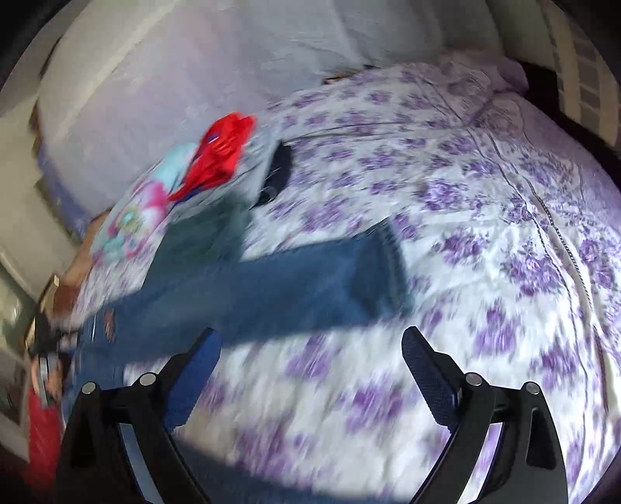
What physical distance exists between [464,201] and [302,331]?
246 millimetres

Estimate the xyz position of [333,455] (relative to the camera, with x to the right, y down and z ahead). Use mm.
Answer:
(17, 143, 136)

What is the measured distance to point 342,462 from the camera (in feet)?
0.425

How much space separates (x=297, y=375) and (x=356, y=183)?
0.930 ft

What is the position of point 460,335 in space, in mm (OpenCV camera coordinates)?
(121, 57, 160)

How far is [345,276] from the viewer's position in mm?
244

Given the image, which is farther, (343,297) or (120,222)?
(120,222)

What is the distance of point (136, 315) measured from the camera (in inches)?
12.55

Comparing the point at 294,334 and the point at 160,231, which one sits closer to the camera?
the point at 294,334

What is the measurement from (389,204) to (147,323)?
396 millimetres

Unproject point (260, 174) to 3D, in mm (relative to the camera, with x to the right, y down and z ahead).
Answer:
(-94, -164, 409)

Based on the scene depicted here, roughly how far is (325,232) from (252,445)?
256 millimetres

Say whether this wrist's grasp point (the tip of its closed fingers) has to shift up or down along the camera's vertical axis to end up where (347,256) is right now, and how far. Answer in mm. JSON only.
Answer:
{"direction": "up", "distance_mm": 45}

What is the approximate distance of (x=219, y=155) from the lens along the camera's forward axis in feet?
1.204

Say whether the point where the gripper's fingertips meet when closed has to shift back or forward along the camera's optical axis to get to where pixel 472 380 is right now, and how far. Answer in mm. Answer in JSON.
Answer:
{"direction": "back", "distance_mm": 68}

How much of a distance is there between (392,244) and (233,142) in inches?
12.79

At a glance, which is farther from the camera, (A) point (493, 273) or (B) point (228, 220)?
(B) point (228, 220)

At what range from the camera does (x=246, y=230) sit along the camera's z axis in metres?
0.356

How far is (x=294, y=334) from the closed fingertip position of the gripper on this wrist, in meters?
0.101

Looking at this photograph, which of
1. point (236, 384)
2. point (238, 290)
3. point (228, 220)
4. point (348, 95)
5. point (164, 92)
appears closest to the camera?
point (236, 384)

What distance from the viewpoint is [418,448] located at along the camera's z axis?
116 mm

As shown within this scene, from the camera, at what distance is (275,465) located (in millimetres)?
142

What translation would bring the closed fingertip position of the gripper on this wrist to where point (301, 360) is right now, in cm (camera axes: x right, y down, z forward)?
(-1.0, 5.0, 7.3)

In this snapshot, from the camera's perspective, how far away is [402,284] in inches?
8.42

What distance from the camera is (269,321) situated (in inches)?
9.50

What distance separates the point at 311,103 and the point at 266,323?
0.526 meters

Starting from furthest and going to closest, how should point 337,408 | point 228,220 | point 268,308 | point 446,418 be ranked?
point 228,220 → point 268,308 → point 337,408 → point 446,418
